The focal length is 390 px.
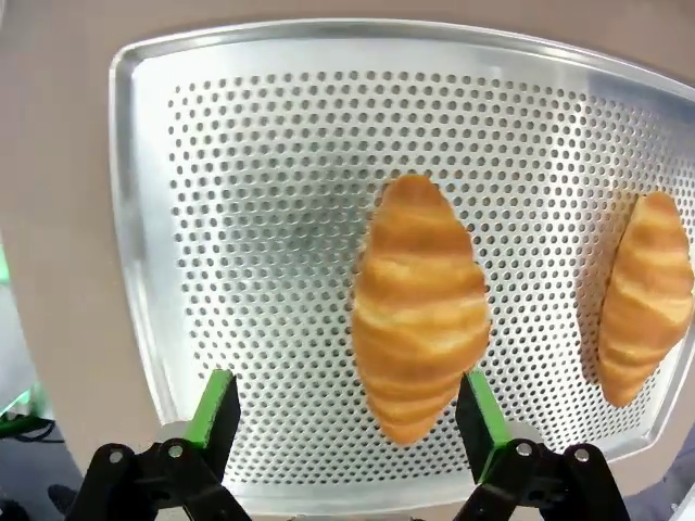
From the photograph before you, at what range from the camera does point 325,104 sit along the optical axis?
179mm

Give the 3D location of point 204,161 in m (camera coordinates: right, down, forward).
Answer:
(-0.071, -0.053, 0.182)

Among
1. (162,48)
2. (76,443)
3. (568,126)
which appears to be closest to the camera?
(162,48)

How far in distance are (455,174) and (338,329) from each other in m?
0.104

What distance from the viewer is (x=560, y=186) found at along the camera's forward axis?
0.194 meters

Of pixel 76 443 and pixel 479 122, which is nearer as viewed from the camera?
pixel 479 122

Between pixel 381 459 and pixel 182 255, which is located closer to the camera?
pixel 182 255

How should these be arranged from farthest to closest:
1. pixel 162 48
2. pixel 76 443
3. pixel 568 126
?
pixel 76 443
pixel 568 126
pixel 162 48

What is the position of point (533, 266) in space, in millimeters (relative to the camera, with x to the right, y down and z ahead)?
(105, -1, 207)

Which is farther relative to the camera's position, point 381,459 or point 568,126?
point 381,459

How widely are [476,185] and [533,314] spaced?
87mm

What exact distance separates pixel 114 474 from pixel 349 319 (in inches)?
5.94

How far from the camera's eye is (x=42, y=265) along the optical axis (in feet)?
0.632

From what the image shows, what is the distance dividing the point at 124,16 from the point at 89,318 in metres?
0.178

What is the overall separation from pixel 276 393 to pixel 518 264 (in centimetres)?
15.9

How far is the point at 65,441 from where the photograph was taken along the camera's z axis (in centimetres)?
23.5

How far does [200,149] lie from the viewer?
180 mm

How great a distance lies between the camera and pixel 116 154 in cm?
17.0

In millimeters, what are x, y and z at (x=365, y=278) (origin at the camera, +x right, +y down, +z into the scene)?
(7, 5, 176)

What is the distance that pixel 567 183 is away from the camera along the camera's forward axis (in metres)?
0.194

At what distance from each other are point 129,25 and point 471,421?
240mm

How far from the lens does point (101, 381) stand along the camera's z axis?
8.62 inches

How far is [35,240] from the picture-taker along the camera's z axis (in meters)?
0.188
